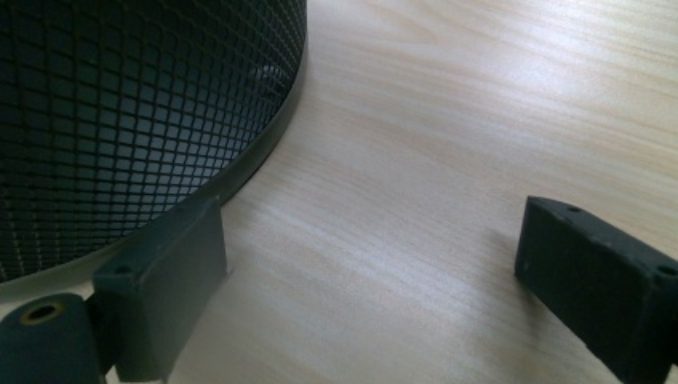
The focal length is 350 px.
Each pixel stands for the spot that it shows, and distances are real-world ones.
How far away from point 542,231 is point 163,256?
0.264ft

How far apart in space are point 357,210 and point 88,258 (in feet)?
0.241

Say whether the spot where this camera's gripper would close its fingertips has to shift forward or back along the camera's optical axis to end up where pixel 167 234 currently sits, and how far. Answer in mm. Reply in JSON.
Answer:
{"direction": "back", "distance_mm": 43}

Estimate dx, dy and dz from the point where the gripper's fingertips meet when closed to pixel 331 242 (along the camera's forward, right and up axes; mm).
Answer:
(-4, -11, -9)

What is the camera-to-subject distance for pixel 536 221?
8.1 cm

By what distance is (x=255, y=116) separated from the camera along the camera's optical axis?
10.9 centimetres

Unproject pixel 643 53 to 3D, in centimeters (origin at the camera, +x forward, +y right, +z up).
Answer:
(14.6, 12.9, 5.8)

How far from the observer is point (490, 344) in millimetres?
95

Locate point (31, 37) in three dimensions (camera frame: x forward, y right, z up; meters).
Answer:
(0.061, -0.054, 0.027)

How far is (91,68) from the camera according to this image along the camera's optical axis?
69 mm

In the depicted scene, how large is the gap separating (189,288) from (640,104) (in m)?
0.169

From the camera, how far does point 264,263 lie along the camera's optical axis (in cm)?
10.5

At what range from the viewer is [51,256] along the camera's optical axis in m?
0.084

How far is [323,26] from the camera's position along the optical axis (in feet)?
0.504

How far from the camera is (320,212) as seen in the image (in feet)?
0.369

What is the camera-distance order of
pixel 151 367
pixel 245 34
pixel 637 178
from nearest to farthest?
pixel 151 367
pixel 245 34
pixel 637 178

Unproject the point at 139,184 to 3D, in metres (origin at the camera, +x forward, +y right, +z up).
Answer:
(0.091, -0.052, 0.002)

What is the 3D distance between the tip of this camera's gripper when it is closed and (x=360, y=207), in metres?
0.002

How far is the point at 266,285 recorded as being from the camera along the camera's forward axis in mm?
102

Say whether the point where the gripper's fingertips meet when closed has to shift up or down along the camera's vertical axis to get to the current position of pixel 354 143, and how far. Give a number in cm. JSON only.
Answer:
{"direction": "up", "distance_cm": 2.4}

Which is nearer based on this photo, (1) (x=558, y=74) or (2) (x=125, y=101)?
(2) (x=125, y=101)

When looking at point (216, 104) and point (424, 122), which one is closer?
point (216, 104)

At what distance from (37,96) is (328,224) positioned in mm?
76

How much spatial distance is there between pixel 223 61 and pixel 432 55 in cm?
9.2

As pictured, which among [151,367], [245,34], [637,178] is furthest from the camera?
[637,178]
